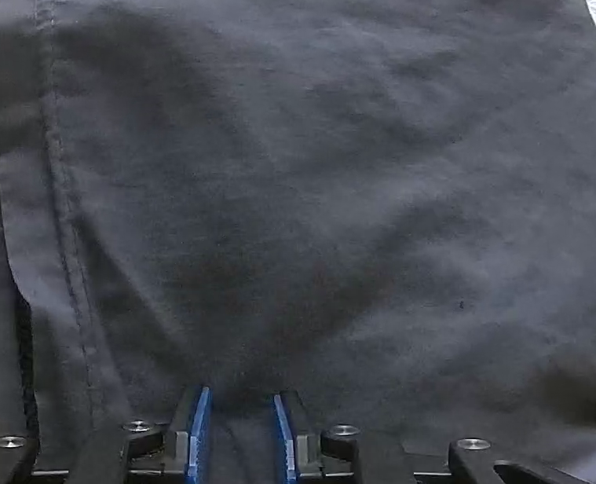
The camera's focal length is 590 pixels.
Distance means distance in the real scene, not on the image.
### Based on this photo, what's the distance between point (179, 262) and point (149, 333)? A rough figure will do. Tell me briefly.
Best guess: 2 centimeters.

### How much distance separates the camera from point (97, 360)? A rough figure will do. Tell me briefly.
Roughly 15 centimeters.

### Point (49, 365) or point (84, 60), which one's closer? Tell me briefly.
Point (49, 365), I think.

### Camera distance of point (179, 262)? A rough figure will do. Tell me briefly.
17 centimeters from the camera.

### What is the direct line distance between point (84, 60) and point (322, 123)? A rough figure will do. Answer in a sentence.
It's about 8 centimeters.

